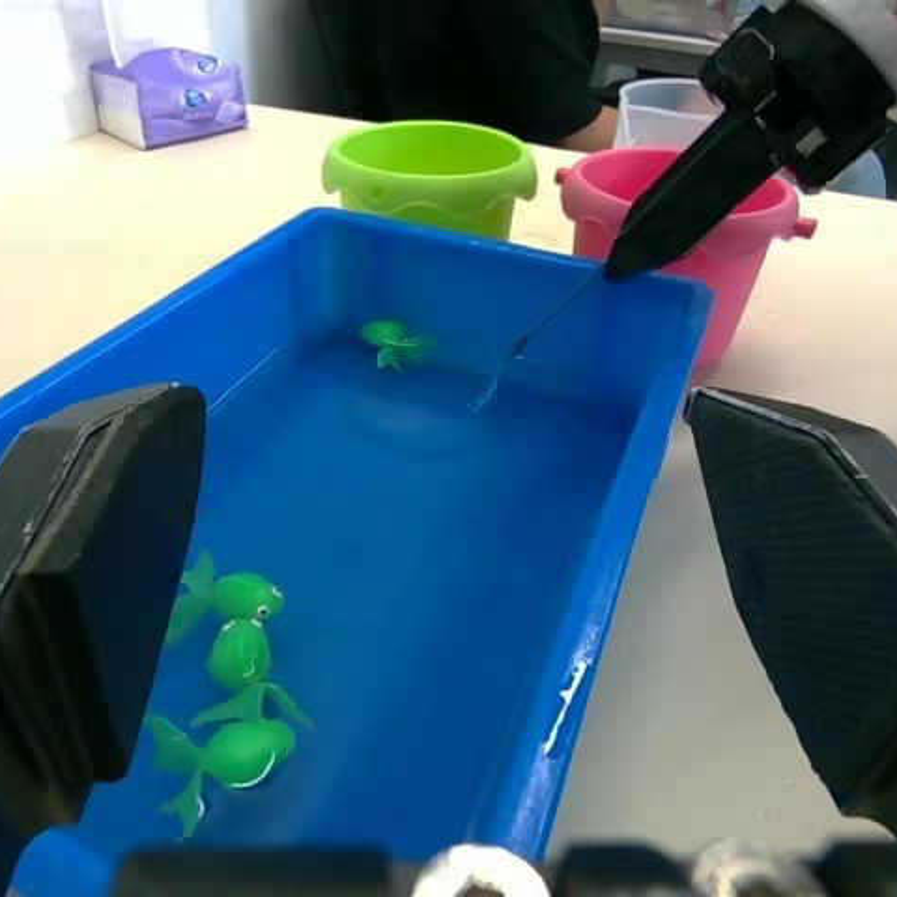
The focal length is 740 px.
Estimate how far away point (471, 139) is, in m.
0.415
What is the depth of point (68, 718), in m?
0.064
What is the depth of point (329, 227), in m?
0.362
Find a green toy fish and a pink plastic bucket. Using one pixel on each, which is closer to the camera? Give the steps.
Green toy fish: pixel (397, 346), depth ≈ 37.5 cm
Pink plastic bucket: pixel (774, 215), depth ≈ 28.4 cm
Compare the depths: 28.4 < 37.5
Closer to the camera: pink plastic bucket
